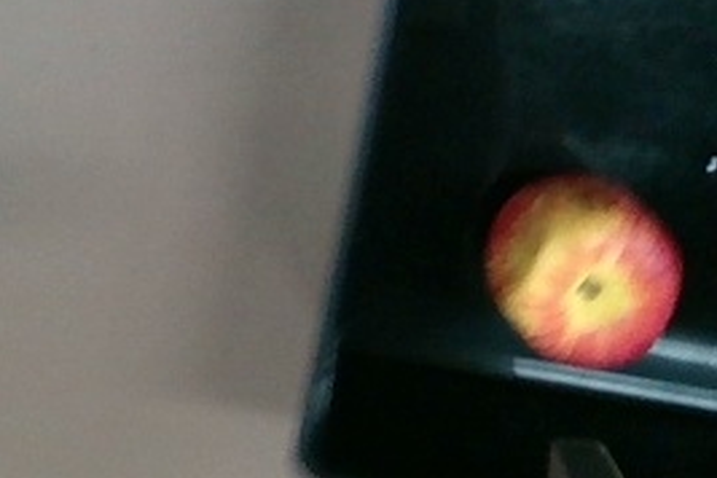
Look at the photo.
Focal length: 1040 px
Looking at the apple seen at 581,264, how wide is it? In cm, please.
approx. 7.7 centimeters
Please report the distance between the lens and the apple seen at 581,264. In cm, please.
approx. 39.1 centimeters
